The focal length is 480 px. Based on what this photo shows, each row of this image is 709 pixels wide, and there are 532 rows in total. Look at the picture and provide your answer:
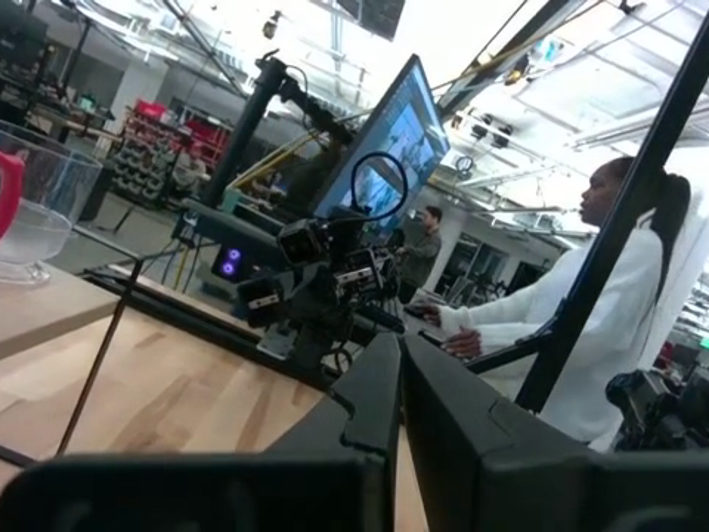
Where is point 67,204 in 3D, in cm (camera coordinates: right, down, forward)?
(-19.5, -4.2, 32.4)

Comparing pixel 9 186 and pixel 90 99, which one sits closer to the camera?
pixel 9 186

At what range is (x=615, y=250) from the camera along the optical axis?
0.69 m

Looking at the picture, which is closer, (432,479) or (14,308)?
(432,479)

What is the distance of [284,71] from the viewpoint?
1.12 metres

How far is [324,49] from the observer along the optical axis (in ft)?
14.47

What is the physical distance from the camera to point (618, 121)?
3.94 m

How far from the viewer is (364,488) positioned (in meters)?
0.04

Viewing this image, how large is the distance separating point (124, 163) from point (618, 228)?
14.678ft

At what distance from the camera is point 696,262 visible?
3.55 meters

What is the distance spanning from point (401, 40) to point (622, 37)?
166.1 cm

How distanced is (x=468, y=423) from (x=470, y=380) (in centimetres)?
1.5

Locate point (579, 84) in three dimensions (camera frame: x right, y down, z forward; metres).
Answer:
(1.784, -1.433, 3.769)

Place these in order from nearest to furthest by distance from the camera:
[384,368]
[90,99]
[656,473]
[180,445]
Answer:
[656,473] < [384,368] < [180,445] < [90,99]

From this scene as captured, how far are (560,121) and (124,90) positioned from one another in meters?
4.07

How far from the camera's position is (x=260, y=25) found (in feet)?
14.62

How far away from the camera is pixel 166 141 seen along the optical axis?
4.38 m

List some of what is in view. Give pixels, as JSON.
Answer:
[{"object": "person", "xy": [607, 334]}]
